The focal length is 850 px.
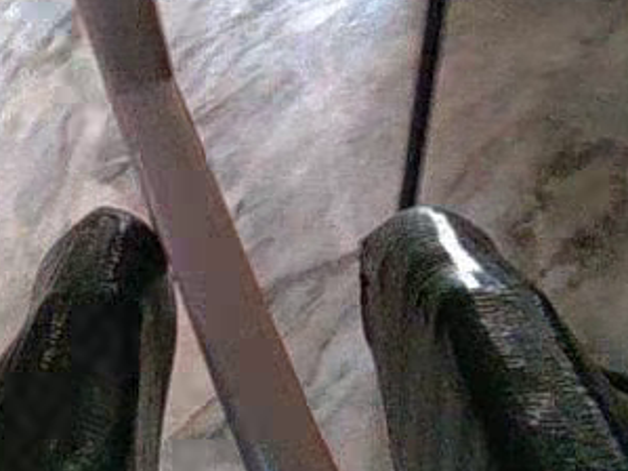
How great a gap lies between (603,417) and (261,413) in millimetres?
39

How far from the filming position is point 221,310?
0.10 meters

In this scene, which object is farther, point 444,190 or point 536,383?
point 444,190

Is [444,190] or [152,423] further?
[444,190]

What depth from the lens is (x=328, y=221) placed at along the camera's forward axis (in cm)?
92.9

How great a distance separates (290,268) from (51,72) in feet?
1.48

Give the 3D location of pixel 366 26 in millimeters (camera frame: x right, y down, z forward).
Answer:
(66, -268, 1100)

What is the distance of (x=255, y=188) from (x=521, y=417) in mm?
904

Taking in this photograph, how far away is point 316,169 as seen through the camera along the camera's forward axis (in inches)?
38.20

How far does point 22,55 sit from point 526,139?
0.66 m

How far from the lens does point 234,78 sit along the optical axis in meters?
1.06

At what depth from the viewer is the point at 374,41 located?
1083 millimetres

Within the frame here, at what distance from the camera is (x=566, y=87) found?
1.01 metres

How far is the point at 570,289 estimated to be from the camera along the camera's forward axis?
0.87 metres

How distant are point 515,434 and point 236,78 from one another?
102.8 centimetres

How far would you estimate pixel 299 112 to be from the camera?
40.27 inches

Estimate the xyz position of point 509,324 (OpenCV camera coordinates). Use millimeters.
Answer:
(16, 7, 73)

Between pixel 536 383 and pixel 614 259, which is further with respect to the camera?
pixel 614 259

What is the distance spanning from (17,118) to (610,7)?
29.45 inches

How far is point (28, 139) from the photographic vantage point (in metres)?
1.03

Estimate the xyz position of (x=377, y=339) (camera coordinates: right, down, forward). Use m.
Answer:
(0.007, 0.012, 0.102)
